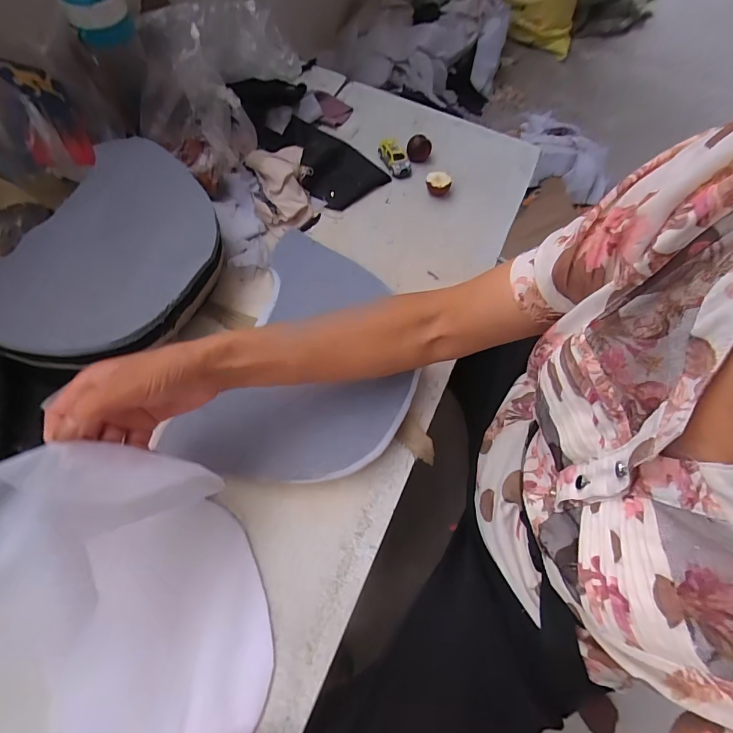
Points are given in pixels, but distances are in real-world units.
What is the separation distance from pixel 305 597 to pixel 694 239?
392 millimetres

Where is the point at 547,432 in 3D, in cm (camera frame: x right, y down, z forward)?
(15.0, 5.5, 33.5)

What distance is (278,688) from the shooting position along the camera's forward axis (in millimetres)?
342

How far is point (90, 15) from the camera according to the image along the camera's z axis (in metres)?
0.42

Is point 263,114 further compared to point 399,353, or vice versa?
point 263,114

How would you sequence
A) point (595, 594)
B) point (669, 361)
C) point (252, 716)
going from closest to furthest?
1. point (669, 361)
2. point (595, 594)
3. point (252, 716)

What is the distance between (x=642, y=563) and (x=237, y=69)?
69.9 cm

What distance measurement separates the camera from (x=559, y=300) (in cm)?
28.4

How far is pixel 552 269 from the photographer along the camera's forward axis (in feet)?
0.90

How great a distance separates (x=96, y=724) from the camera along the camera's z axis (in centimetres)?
31.3

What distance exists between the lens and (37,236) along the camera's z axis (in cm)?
41.9

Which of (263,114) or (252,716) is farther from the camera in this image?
(263,114)

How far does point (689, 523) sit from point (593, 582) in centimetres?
7.4

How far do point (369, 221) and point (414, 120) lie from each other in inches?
8.40

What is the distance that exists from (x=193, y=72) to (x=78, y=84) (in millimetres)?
169

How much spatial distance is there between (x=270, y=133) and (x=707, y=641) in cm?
70.3

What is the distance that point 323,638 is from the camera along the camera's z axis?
0.36 meters

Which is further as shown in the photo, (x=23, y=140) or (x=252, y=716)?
(x=23, y=140)

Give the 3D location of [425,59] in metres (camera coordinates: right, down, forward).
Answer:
(0.169, -0.879, 1.154)

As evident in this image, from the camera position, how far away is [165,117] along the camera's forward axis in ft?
1.70

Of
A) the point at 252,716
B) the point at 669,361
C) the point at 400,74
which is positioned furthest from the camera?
the point at 400,74

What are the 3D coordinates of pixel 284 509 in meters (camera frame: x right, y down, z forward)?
(-0.080, 0.138, 0.389)

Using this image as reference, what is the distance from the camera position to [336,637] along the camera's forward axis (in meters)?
0.36
